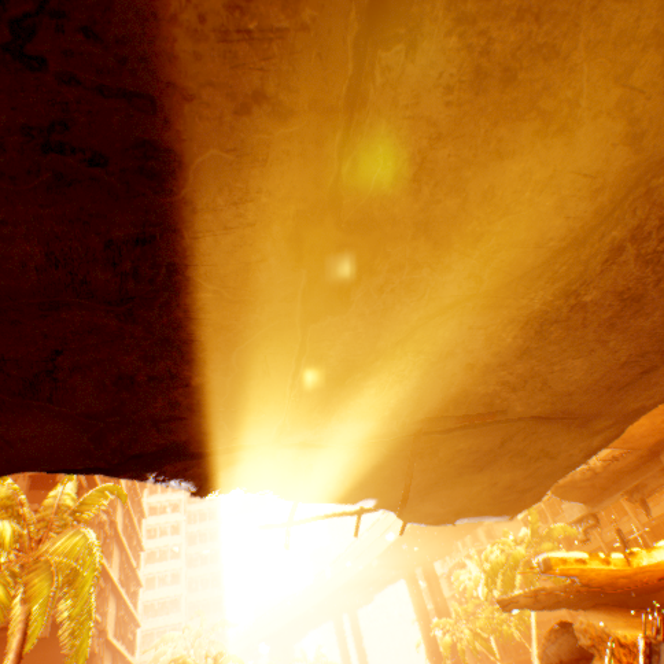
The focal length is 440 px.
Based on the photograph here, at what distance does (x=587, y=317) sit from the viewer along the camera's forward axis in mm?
1750

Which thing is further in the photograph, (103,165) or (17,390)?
(17,390)

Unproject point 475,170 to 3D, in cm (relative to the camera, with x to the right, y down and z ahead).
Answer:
(38, -43, 117)

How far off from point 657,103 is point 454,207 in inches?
20.8

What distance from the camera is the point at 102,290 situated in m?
1.17

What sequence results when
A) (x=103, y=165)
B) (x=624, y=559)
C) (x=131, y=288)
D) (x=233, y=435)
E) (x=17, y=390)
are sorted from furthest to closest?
(x=624, y=559), (x=233, y=435), (x=17, y=390), (x=131, y=288), (x=103, y=165)

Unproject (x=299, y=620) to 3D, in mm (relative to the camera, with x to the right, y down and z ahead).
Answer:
(-5841, 52048, 79296)

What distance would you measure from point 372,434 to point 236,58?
5.50 feet

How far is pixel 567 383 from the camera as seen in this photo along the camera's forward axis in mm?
2148

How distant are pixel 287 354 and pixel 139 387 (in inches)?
21.9

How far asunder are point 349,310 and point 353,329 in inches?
3.9

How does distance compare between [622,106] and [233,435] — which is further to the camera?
[233,435]

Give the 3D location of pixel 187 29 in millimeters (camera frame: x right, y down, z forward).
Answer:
(-268, -560, 805)

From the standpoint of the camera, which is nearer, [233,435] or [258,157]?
[258,157]

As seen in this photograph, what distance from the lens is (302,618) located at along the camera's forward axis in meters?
75.8

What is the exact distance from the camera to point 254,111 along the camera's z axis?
0.93 m

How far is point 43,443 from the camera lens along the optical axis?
63.7 inches

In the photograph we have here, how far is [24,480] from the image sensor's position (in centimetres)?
2061

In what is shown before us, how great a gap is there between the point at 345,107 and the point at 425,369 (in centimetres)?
114

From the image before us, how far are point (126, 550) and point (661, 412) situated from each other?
35.0m

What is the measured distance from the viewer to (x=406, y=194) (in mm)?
1182

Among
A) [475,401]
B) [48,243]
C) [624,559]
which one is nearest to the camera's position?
[48,243]

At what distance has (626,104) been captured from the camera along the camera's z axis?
1086 mm
